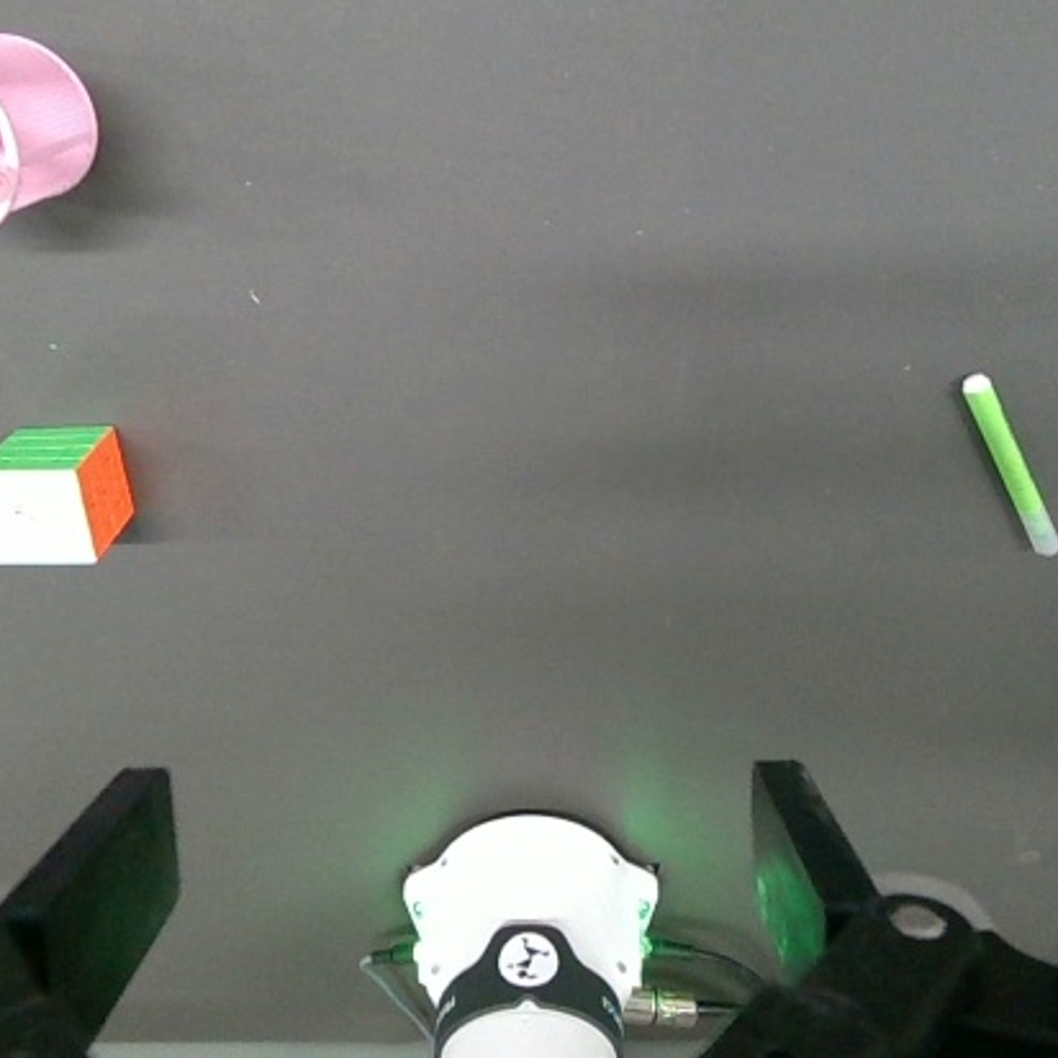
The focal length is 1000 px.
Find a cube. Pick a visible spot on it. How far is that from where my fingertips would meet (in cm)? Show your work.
Where the fingertips would meet: pixel (466, 829), depth ≈ 16.4 cm
Cube: pixel (52, 494), depth ≈ 54.3 cm
Forward = object depth − fingertip depth = 54.3 − 16.4 = 37.9 cm
Right of the fingertips ≈ -25.1 cm
Down from the fingertips ≈ -3.9 cm
Total distance = √(forward² + right² + down²) = √(37.9² + (-25.1)² + (-3.9)²) = 45.6 cm
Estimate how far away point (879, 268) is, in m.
0.547
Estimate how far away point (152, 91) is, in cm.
51.0
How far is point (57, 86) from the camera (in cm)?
48.6
